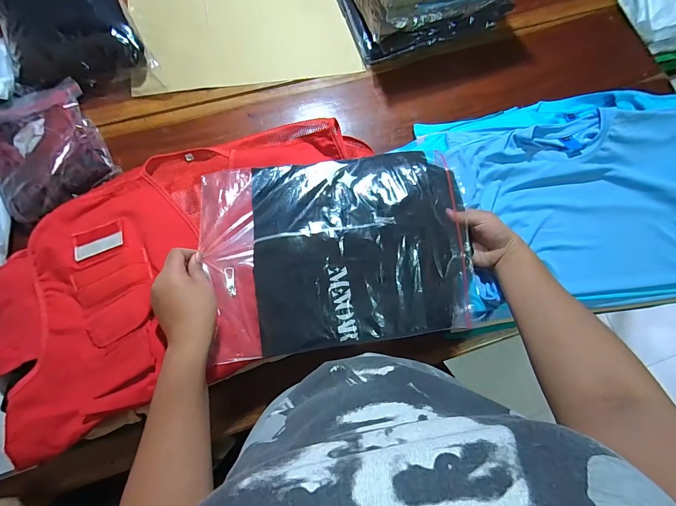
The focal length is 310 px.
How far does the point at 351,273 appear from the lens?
0.445m

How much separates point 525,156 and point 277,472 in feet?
1.877

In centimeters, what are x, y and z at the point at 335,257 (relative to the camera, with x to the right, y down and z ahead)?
(-0.4, 0.6, 44.3)

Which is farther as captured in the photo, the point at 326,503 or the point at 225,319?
the point at 225,319

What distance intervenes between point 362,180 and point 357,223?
7.3 cm

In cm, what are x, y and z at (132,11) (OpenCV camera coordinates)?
(-41.4, -48.7, 62.6)

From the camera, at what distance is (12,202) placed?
503mm

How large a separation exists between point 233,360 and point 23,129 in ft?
1.758

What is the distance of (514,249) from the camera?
438mm

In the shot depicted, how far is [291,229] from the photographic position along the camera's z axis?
44.6 centimetres

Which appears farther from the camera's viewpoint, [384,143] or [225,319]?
[384,143]

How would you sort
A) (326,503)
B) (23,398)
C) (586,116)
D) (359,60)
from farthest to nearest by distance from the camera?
1. (359,60)
2. (586,116)
3. (23,398)
4. (326,503)

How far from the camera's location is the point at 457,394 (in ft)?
0.877

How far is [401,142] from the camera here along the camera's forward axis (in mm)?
600

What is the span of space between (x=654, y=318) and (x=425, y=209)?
1.734 m

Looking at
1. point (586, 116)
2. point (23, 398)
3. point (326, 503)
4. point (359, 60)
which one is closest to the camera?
point (326, 503)

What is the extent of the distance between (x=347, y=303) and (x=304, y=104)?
402 millimetres

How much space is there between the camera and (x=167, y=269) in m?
0.386

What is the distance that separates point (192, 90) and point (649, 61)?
94.0cm

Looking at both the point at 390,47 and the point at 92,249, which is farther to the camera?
the point at 390,47

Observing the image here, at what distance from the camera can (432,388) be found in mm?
280

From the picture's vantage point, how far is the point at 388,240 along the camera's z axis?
0.443 meters

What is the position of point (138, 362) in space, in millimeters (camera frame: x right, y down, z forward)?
(-256, 142, 401)
